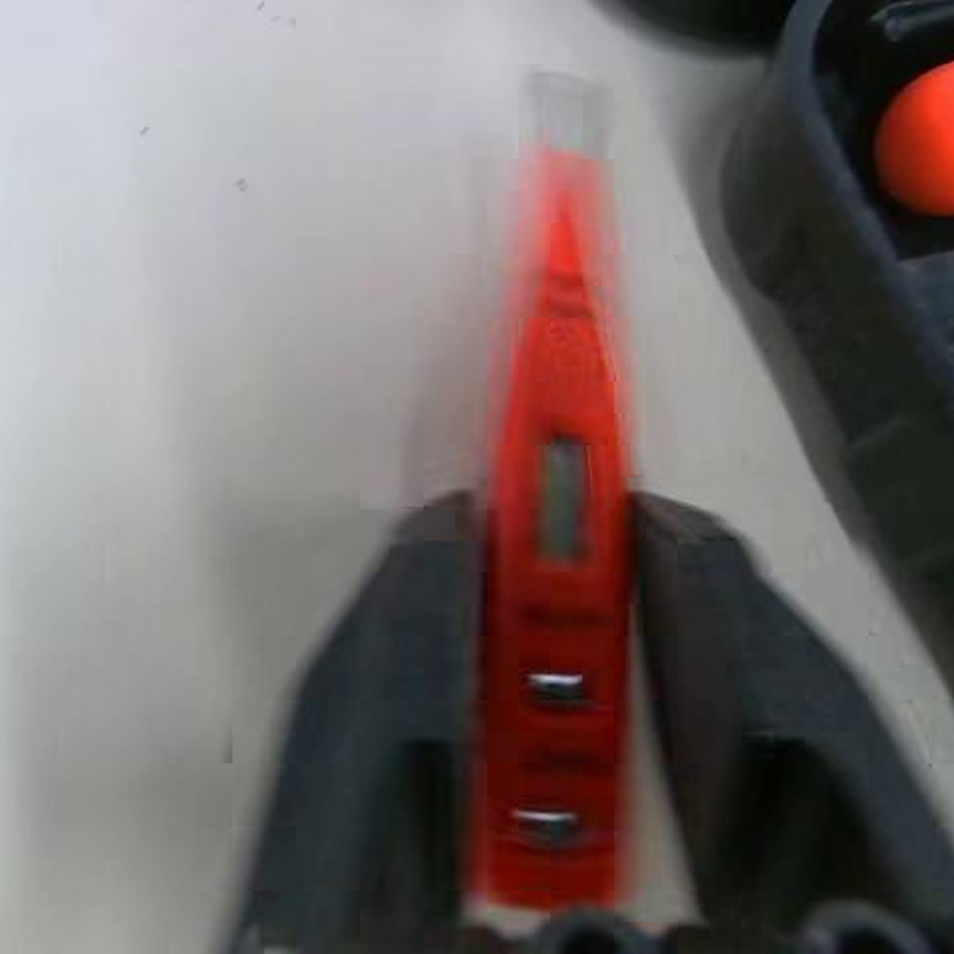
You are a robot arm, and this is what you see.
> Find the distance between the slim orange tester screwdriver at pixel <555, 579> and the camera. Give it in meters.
0.091 m
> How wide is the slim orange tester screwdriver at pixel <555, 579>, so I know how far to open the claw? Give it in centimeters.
1.7 cm
